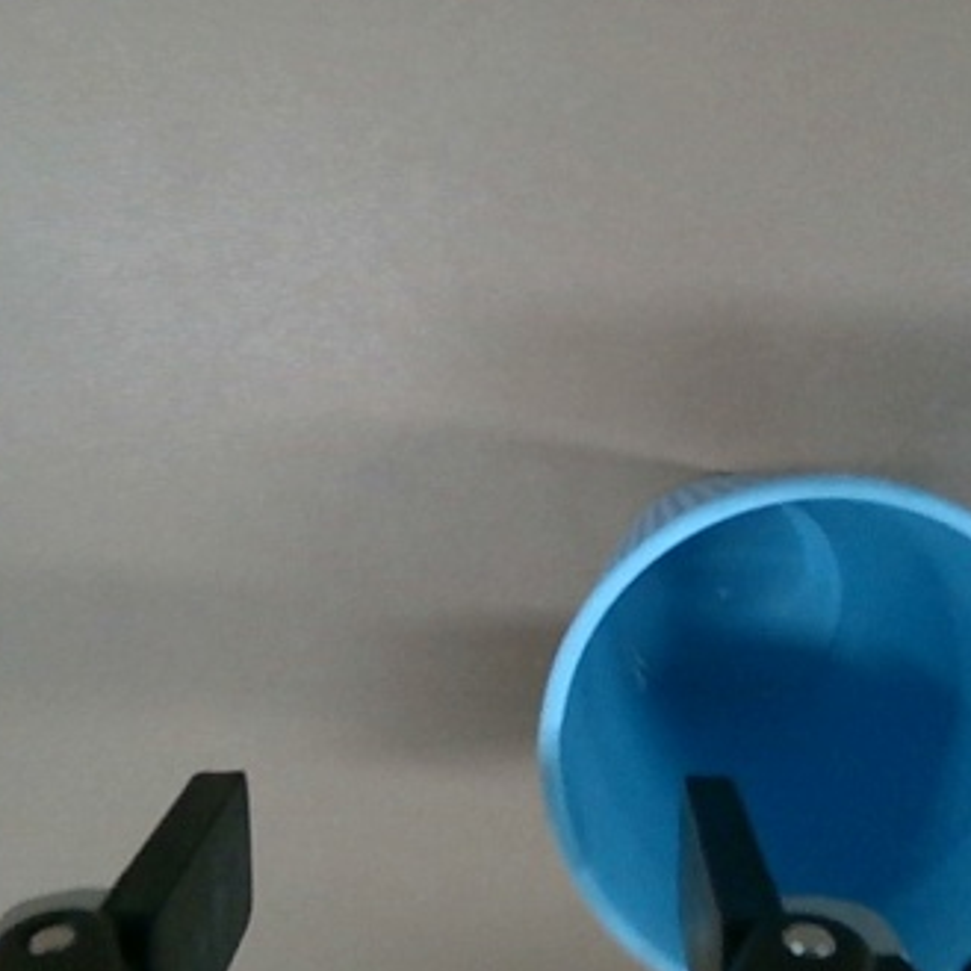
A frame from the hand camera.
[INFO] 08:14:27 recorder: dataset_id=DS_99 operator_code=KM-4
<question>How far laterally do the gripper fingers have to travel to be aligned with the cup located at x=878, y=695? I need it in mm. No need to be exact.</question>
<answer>right 83 millimetres</answer>
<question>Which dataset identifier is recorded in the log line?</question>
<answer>The recorded dataset identifier is DS_99.</answer>
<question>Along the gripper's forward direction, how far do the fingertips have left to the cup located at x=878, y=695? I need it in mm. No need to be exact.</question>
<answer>76 millimetres</answer>
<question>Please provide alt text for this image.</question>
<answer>A blue cup stands on a plain greyish surface near two black gripper fingers.</answer>
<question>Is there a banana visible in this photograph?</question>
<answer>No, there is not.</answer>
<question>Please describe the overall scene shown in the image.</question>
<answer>The image shows a plain grey-beige surface with an open blue cup at the lower right, partly cut off by the edge of the frame. Two black gripper fingers extend into view from the bottom, one of them overlapping the cup. Soft shadows fall across the surface and inside the cup.</answer>
